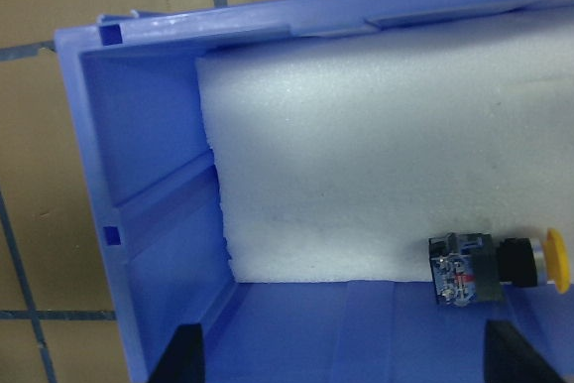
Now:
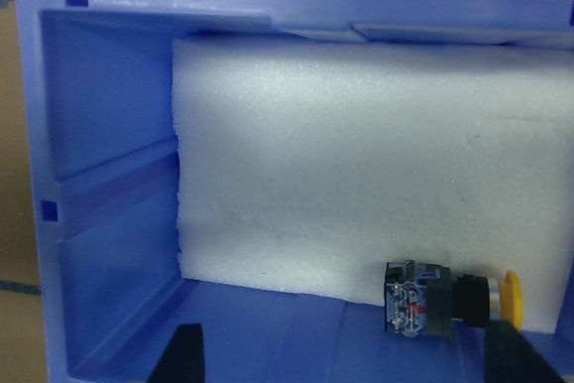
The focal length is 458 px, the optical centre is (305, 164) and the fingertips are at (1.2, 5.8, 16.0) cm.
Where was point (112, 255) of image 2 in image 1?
[171, 269]
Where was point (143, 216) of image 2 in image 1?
[193, 229]
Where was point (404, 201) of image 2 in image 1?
[437, 178]
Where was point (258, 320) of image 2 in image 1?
[314, 312]
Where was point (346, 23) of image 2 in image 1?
[360, 19]
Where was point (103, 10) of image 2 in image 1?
[136, 44]
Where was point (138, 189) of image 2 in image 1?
[185, 204]
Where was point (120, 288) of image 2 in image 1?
[183, 299]
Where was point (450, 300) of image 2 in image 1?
[496, 265]
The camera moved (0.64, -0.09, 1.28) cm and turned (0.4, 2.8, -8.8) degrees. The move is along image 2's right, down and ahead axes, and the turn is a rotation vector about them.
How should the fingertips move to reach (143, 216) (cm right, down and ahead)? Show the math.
In image 1: (193, 229)
Lens distortion: small
Corrected for the turn = (193, 229) rotated by (-0.4, -2.8, 8.8) degrees = (160, 213)
Shift in x = 160 - 143 = 17 px
Pixels from centre = 160 - 305 = -145 px
Depth = (focal length * move right - pixels from centre * move ahead) / shift = (458 * 0.64 - (-145) * 1.28) / 17 = (293.12 - (-185.6)) / 17 = 478.72 / 17 = 28.2 cm
Right of the camera = (x - centre x) * depth / focal length = (143 - 305) * 28.2 / 458 = -10.0 cm
Down from the camera = (y - centre y) * depth / focal length = (216 - 164) * 28.2 / 458 = 3.2 cm
Offset = (right, down, depth) - fingertips = (-10.0, 3.2, 28.2) - (1.2, 5.8, 16.0) = (-11.2, -2.6, 12.2) cm
Between the fingers? no
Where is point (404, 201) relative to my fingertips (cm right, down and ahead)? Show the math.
In image 1: (437, 178)
Lens distortion: small
Corrected for the turn = (437, 178) rotated by (-0.4, -2.8, 8.8) degrees = (409, 199)
Shift in x = 409 - 404 = 5 px, too small to triangulate
Depth by eye: about 28.8 cm
Right of the camera = (x - centre x) * depth / focal length = (404 - 305) * 28.8 / 458 = 6.2 cm
Down from the camera = (y - centre y) * depth / focal length = (201 - 164) * 28.8 / 458 = 2.3 cm
Offset = (right, down, depth) - fingertips = (6.2, 2.3, 28.8) - (1.2, 5.8, 16.0) = (5.0, -3.5, 12.8) cm
Between the fingers? no
